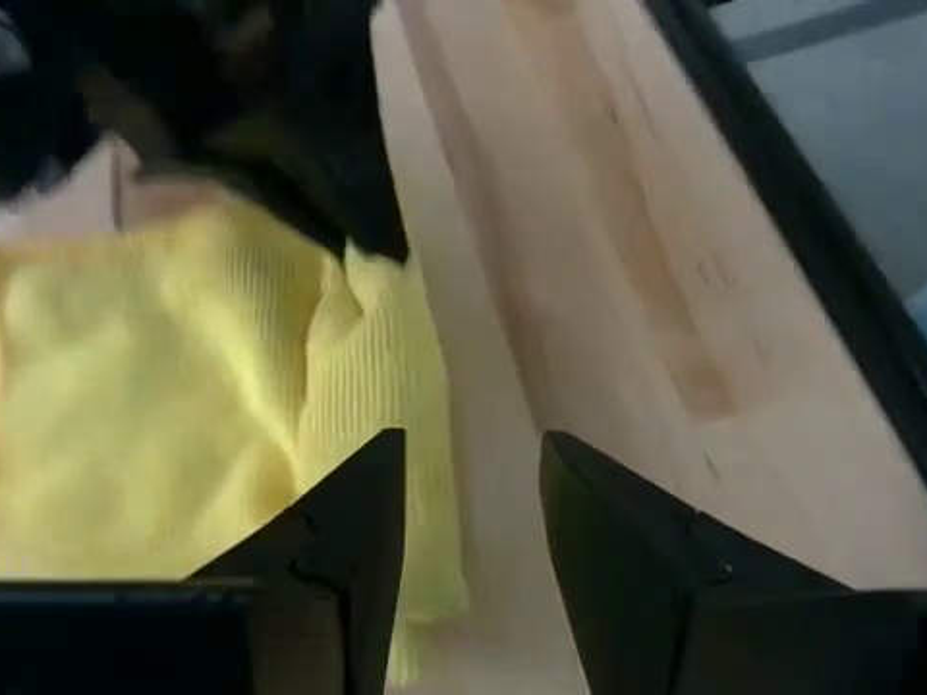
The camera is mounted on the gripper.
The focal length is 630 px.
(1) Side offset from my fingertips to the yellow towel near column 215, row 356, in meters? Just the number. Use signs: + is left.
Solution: 0.083
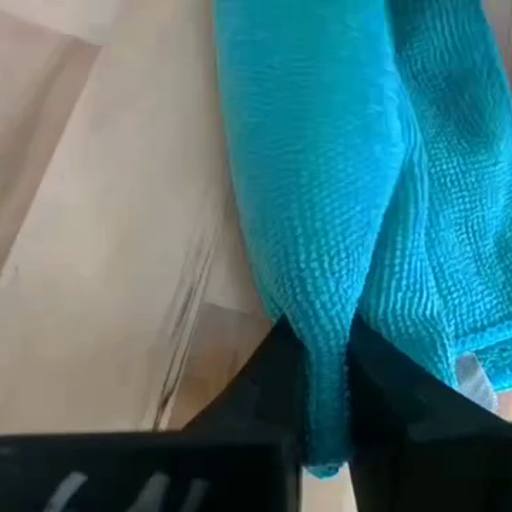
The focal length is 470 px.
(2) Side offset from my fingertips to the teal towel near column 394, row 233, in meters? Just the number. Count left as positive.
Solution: -0.017
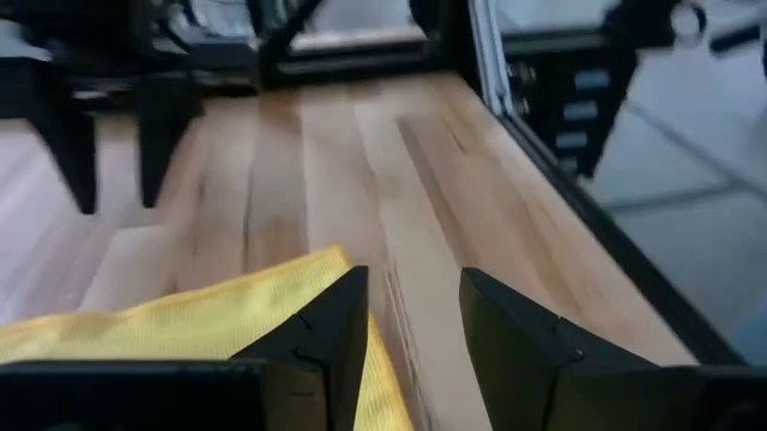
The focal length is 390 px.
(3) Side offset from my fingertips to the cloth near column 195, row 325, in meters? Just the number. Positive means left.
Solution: 0.114
